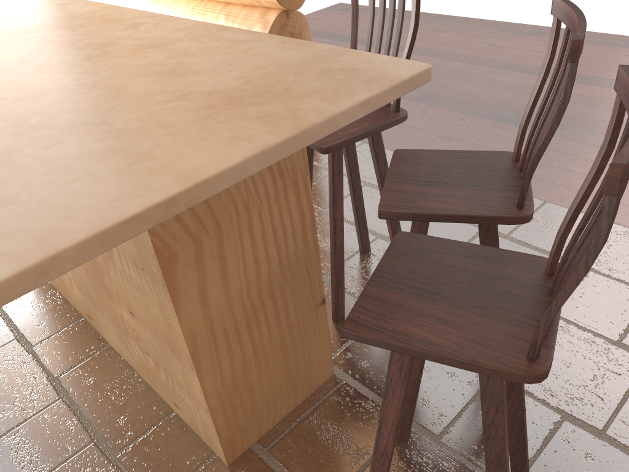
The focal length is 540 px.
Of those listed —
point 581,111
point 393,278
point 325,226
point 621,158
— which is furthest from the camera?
point 581,111

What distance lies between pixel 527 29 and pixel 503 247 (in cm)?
380

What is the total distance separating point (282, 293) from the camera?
5.80ft

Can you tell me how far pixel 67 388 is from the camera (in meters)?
2.26

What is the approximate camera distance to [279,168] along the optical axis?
1561 mm

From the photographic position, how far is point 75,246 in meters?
0.83

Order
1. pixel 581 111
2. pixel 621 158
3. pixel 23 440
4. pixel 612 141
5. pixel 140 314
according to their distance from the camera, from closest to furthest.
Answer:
pixel 621 158 → pixel 612 141 → pixel 140 314 → pixel 23 440 → pixel 581 111

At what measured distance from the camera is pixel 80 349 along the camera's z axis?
245 centimetres

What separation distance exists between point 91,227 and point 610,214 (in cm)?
79

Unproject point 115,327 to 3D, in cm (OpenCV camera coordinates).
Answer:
(-80, 37, 219)

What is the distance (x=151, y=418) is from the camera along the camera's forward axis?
2.09 m

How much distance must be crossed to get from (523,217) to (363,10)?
243 inches

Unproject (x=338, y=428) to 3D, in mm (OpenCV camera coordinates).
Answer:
(86, 697, 1971)

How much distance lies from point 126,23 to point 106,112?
0.94 meters

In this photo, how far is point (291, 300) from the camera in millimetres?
1815

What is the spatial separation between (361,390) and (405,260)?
0.92m

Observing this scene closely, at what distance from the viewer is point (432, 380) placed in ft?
6.90

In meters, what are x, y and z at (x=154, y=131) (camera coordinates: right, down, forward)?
(-0.34, -0.22, 1.16)

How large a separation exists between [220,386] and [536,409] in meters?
1.12

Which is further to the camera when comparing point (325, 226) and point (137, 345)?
point (325, 226)

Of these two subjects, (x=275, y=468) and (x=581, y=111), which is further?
(x=581, y=111)

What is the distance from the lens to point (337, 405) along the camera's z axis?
205 centimetres

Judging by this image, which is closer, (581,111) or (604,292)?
(604,292)
